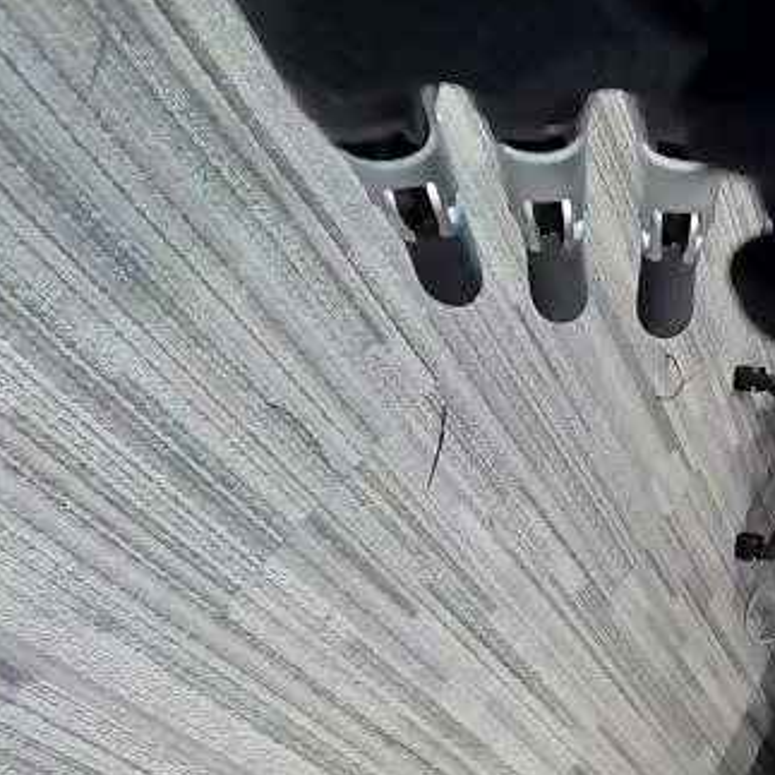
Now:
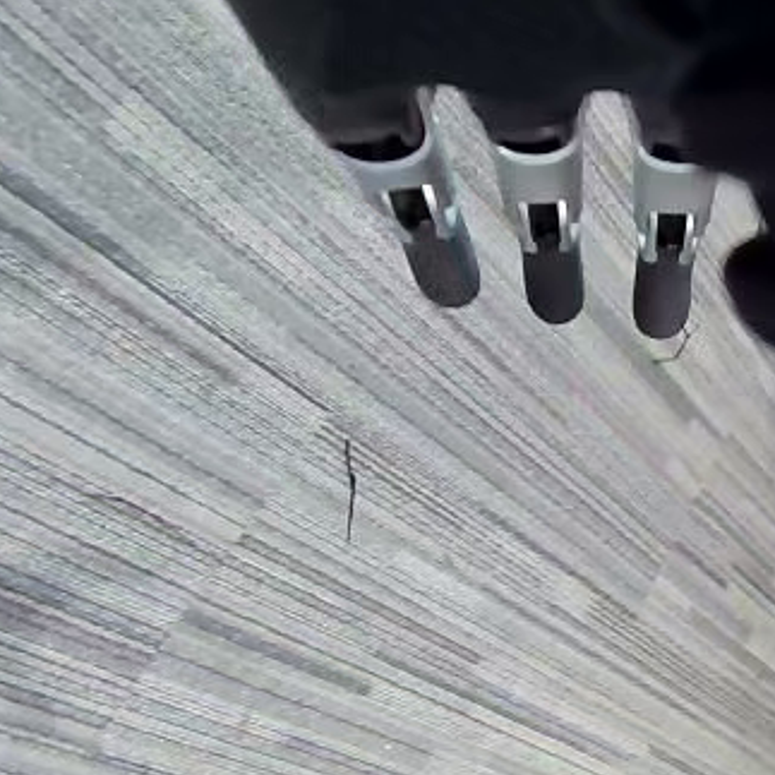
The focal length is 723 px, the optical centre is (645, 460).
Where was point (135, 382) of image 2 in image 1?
[320, 325]
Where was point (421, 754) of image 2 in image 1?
[439, 680]
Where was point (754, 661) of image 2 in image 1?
[685, 668]
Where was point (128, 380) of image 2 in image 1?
[316, 322]
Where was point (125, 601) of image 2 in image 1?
[273, 494]
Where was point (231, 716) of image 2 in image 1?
[320, 609]
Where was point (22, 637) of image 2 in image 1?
[198, 504]
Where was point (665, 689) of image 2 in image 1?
[619, 675]
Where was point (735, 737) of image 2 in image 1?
[662, 733]
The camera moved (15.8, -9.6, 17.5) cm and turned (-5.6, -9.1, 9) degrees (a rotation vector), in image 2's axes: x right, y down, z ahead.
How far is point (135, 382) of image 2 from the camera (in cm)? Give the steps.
Same point in image 1: (320, 325)
Lens distortion: small
Without the rotation = (320, 325) rotated by (5.6, 9.1, -9) degrees = (423, 303)
Shift in x = 423 - 135 = 288 px
Pixels from centre = 423 - 645 = -222 px
Depth = (focal length * move right - pixels from centre * move ahead) / shift = (723 * 15.8 - (-222) * 17.5) / 288 = (11423.4 - (-3885)) / 288 = 15308.4 / 288 = 53.2 cm
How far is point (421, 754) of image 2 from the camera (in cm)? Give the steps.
Same point in image 1: (439, 680)
Lens distortion: small
Without the rotation = (439, 680) rotated by (5.6, 9.1, -9) degrees = (591, 619)
Shift in x = 591 - 421 = 170 px
Pixels from centre = 591 - 645 = -54 px
Depth = (focal length * move right - pixels from centre * move ahead) / shift = (723 * 15.8 - (-54) * 17.5) / 170 = (11423.4 - (-945)) / 170 = 12368.4 / 170 = 72.8 cm
